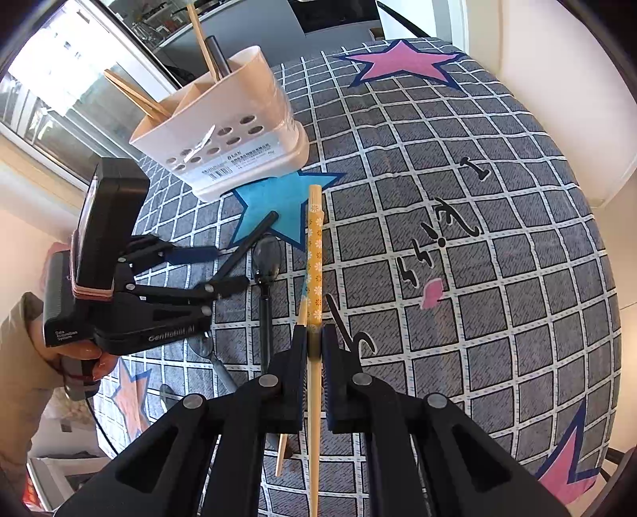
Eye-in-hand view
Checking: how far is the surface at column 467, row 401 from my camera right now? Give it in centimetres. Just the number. 13.0
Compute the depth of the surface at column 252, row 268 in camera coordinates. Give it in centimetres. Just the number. 22.5
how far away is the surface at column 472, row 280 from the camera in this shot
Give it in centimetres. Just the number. 15.6
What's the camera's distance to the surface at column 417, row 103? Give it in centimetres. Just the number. 22.5
